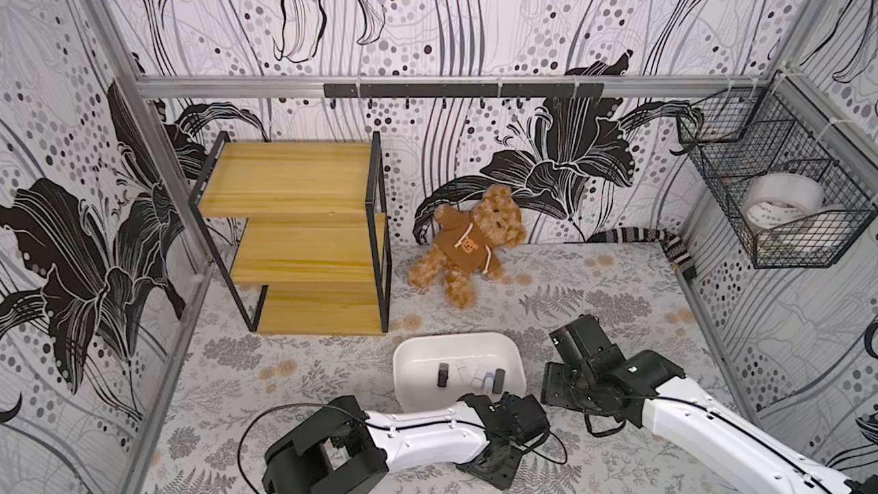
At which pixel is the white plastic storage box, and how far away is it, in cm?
(431, 367), 102.0 cm
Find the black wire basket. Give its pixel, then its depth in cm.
(770, 155), 91.7 cm
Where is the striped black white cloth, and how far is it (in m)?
(674, 245), 1.233 m
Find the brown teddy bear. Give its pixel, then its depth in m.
(468, 242), 1.120 m
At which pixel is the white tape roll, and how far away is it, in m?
(771, 197), 0.751 m
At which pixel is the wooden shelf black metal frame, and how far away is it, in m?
(303, 244), 1.015 m
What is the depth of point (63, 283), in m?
0.772
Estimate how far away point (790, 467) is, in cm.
45.4
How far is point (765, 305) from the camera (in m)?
0.987
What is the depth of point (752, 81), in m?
0.927
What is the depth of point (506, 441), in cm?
64.3
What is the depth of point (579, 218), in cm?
121.7
